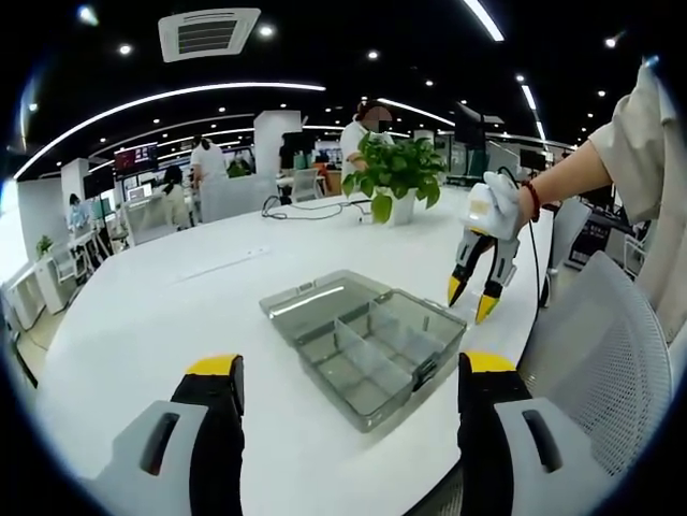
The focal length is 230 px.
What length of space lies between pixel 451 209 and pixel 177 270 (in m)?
1.12

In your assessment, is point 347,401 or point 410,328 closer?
point 347,401

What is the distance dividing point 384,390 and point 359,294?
0.15 meters

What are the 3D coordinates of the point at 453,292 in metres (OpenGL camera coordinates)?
(0.158, -0.054, -0.315)

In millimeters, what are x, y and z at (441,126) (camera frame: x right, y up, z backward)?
(2441, 3435, -4886)

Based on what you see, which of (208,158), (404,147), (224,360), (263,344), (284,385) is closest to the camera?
(224,360)

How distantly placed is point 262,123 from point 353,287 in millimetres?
5719

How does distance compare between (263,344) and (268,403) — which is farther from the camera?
(263,344)

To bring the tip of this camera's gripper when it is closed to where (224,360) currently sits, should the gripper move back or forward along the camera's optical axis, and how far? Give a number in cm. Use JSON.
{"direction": "back", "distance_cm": 2.7}

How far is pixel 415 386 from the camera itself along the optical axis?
18.3cm

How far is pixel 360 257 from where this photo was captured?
51.7 centimetres

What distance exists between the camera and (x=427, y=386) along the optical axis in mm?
204

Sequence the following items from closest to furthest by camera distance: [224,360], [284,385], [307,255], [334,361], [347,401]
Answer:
1. [224,360]
2. [347,401]
3. [284,385]
4. [334,361]
5. [307,255]

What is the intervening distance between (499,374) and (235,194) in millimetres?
1267

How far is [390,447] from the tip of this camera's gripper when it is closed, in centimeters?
11.7

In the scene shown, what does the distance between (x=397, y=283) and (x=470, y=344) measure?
0.603 feet

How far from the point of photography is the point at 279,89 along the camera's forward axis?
3810mm

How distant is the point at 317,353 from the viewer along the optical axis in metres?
0.24

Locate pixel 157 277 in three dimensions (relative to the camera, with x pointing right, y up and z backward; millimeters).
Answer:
(-507, -55, -438)

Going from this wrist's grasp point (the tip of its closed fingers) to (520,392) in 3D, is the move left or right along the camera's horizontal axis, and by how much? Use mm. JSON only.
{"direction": "right", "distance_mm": 64}

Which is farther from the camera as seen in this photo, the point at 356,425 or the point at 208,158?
the point at 208,158

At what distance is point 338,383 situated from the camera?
217 millimetres

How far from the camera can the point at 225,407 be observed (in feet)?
0.20

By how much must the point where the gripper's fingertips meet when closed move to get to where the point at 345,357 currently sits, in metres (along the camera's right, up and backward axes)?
(-0.008, -0.061, -0.136)

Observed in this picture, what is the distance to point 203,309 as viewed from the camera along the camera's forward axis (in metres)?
0.34

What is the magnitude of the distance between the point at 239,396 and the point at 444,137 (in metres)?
6.20

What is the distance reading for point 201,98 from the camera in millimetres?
3074
